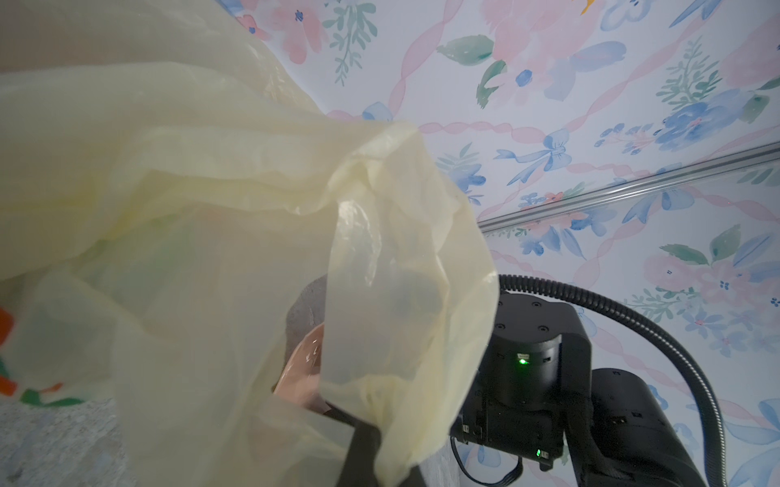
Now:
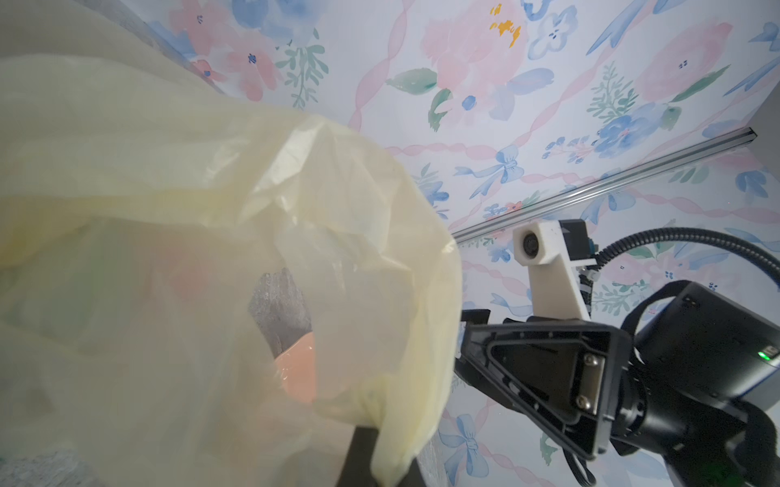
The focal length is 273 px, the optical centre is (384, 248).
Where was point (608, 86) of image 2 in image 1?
[688, 66]
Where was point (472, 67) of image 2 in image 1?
[534, 37]
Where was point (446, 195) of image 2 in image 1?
[483, 179]
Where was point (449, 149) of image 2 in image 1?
[494, 129]
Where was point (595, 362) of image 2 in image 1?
moved
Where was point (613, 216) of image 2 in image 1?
[665, 215]
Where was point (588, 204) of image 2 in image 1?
[637, 200]
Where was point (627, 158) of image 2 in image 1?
[691, 153]
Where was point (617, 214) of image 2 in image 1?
[670, 214]
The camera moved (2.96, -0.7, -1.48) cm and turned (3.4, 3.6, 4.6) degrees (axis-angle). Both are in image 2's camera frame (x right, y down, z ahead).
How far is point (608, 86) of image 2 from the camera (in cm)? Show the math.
Match in image 1: (688, 66)
Lens distortion: small, but non-square pixels can throw off triangulation
Depth ≈ 54.8 cm
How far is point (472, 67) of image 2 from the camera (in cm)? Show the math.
Match in image 1: (534, 37)
Lens distortion: small, but non-square pixels can throw off triangulation
Depth ≈ 47.4 cm
